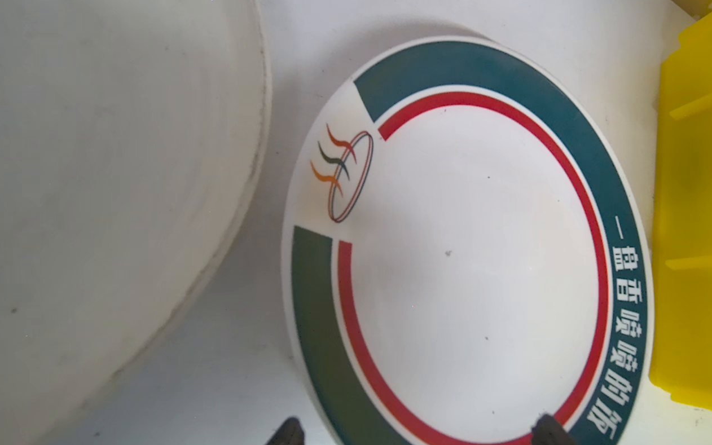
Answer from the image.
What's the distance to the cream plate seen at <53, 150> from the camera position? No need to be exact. About 12 centimeters.
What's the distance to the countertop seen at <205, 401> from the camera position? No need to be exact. About 12 centimeters.
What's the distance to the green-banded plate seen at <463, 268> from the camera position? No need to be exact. About 16 centimeters.
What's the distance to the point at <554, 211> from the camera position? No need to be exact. About 18 centimeters.
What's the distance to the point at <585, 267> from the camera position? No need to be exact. About 18 centimeters.
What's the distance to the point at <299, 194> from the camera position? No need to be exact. About 13 centimeters.
